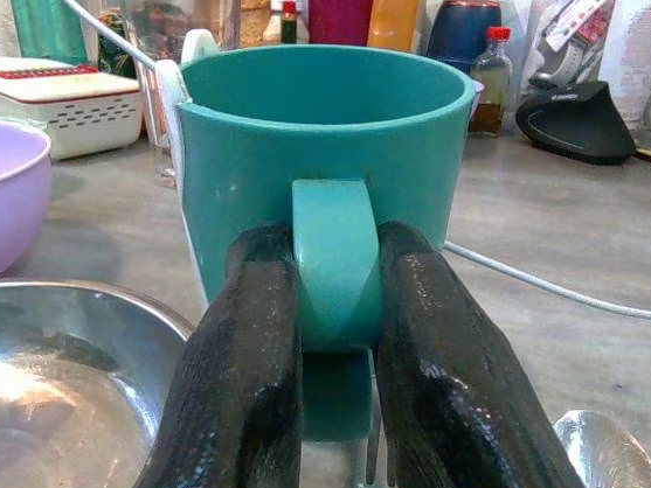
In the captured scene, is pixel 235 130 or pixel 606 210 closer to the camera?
pixel 235 130

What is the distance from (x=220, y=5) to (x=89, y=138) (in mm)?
180

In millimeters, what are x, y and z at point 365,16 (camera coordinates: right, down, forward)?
(45, -260, 529)

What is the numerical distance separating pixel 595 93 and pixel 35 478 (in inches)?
19.49

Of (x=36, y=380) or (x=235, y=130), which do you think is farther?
(x=36, y=380)

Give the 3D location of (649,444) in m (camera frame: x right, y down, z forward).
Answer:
(0.108, 0.067, 0.160)

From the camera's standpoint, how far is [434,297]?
0.07 metres

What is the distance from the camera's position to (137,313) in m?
0.17

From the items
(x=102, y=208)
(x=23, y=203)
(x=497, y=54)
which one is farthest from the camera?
(x=497, y=54)

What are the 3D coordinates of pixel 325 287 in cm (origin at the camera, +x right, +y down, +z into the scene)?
(0.0, 0.7, 7.5)

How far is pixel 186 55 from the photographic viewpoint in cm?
14.1

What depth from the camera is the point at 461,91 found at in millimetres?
128

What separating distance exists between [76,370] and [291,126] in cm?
13.0

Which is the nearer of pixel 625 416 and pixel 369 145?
pixel 369 145

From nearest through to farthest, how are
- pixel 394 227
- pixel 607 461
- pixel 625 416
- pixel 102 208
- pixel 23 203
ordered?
1. pixel 394 227
2. pixel 607 461
3. pixel 625 416
4. pixel 23 203
5. pixel 102 208

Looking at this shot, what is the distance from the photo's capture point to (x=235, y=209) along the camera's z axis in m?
0.11

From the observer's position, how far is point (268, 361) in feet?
0.19

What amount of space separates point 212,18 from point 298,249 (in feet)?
0.92

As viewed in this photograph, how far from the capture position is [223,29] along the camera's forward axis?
0.32 meters

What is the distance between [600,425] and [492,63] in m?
0.43

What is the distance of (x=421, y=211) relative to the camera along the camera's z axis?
0.12 metres

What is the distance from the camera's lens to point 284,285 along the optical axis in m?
0.07

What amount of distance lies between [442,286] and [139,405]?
0.12 meters
